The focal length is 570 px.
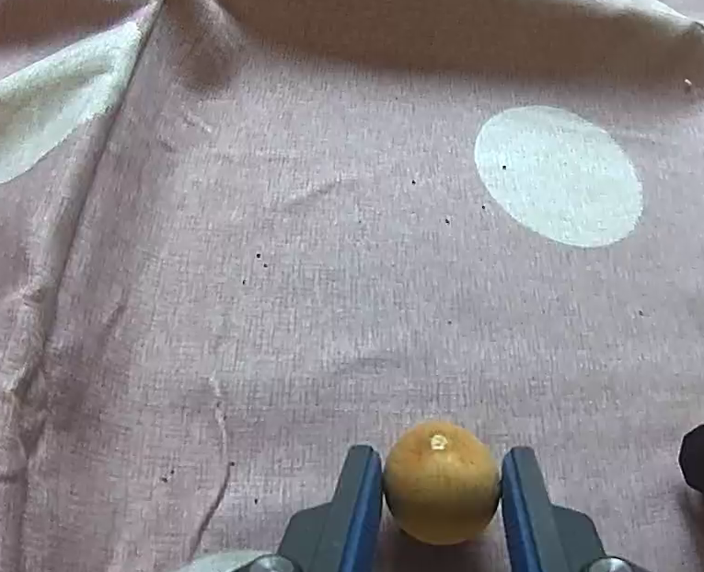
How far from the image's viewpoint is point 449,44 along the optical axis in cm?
21.4

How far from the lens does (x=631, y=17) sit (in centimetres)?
21.5

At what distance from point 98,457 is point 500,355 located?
0.109 m

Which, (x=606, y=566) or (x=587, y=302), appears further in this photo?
(x=587, y=302)

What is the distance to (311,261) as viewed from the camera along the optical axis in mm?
163

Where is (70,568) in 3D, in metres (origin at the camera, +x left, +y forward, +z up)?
(0.065, 0.102, -0.059)

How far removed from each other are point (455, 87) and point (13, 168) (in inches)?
6.39

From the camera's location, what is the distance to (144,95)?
0.559 ft

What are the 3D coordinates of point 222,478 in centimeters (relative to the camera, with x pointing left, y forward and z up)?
(3.2, 12.7, -4.5)

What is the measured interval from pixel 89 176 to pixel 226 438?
0.256 feet

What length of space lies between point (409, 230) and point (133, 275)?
83mm

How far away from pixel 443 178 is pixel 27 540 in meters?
0.160

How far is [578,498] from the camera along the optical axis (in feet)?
0.427

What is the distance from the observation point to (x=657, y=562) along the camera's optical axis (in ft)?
0.393

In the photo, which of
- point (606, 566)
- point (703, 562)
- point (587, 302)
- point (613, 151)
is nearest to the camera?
point (606, 566)

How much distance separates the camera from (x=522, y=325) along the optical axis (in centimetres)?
15.8

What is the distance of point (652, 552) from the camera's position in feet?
0.399

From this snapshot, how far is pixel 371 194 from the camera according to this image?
0.179 meters

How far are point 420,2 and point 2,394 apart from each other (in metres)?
0.199

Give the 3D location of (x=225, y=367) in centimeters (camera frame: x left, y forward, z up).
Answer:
(3.3, 14.2, -2.0)

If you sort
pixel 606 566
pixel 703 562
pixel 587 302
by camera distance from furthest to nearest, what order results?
pixel 587 302 > pixel 703 562 > pixel 606 566

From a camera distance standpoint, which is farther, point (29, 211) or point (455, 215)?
point (455, 215)

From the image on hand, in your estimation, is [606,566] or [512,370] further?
[512,370]
